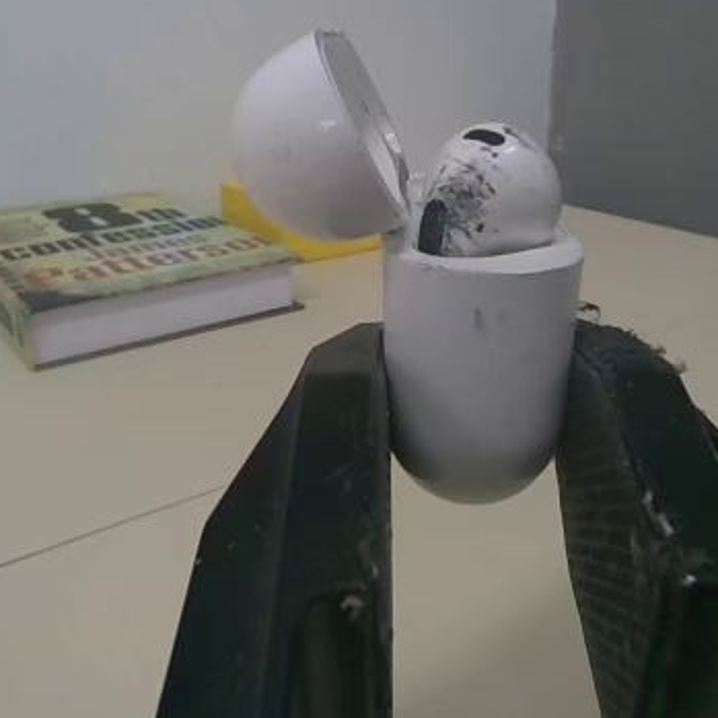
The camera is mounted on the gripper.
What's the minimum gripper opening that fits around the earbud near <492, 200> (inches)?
0.5 in
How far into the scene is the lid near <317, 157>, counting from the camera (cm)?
7.3 cm
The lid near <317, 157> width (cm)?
1.5 cm
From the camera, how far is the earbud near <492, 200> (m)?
0.078 m
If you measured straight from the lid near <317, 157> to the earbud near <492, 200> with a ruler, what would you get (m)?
0.017 m
